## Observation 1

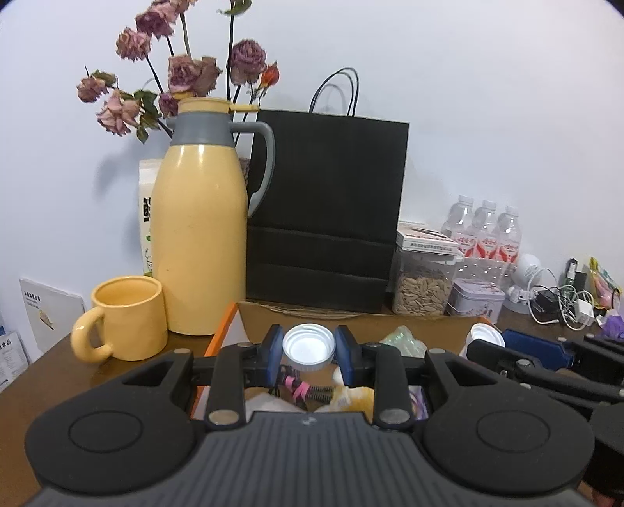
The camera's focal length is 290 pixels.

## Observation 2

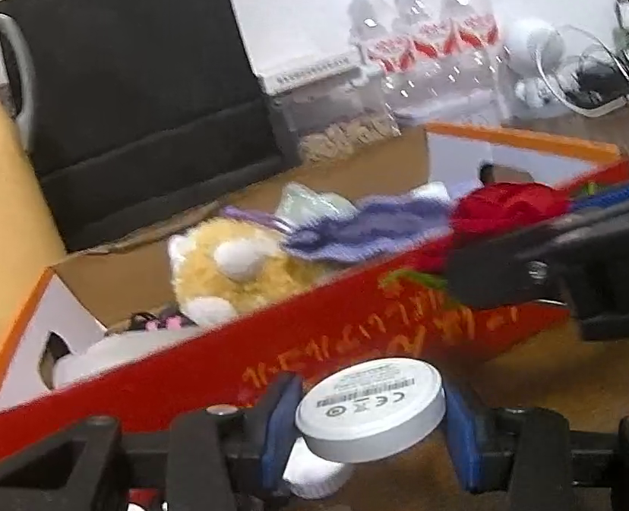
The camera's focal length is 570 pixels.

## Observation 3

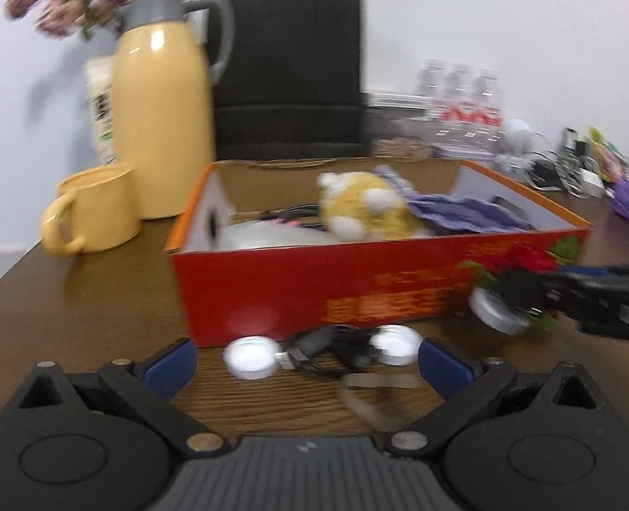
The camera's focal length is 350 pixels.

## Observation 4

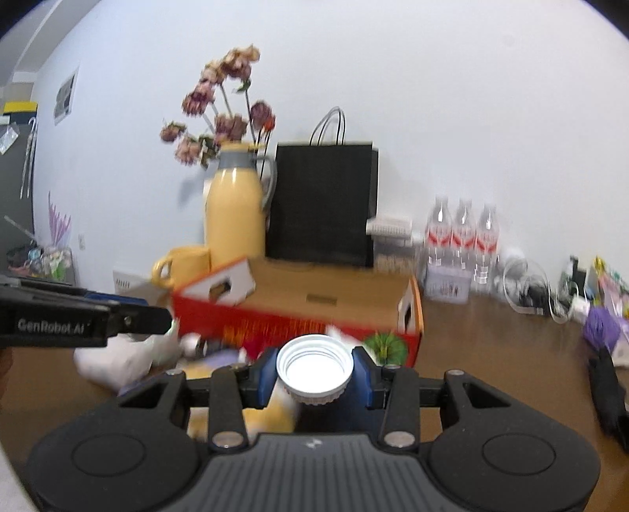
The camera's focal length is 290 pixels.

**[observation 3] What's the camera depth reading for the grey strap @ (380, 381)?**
19 centimetres.

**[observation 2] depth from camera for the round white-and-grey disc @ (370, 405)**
13 centimetres.

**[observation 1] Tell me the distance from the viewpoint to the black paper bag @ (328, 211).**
47 centimetres.

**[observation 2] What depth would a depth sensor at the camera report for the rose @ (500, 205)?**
15 centimetres.

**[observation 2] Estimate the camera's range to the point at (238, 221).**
27 centimetres.

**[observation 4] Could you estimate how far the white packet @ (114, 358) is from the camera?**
25 centimetres.

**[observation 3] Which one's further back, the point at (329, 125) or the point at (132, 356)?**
The point at (329, 125).

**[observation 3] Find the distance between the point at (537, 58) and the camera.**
58 centimetres.

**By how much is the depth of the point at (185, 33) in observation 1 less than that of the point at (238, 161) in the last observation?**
24 centimetres.

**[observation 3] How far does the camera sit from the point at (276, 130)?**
53 centimetres.

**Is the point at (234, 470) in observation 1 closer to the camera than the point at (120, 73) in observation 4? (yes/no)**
Yes.

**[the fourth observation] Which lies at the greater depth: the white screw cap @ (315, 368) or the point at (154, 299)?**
The point at (154, 299).

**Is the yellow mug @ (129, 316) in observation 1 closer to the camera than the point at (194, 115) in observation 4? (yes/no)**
Yes.

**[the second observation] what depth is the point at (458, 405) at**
12 centimetres.

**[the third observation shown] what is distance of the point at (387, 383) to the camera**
19 centimetres.

